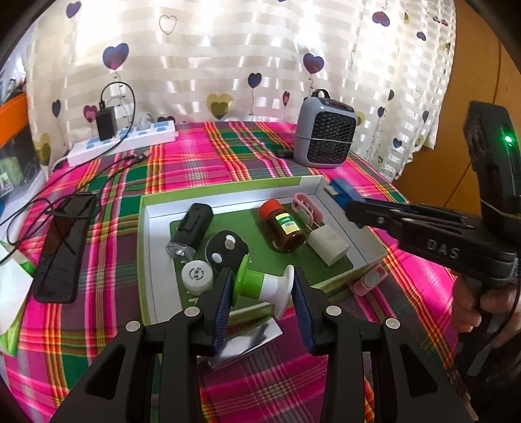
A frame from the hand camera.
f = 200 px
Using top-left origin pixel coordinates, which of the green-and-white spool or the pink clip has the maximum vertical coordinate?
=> The green-and-white spool
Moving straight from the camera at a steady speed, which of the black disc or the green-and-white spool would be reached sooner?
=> The green-and-white spool
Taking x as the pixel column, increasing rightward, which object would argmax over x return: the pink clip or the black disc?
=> The pink clip
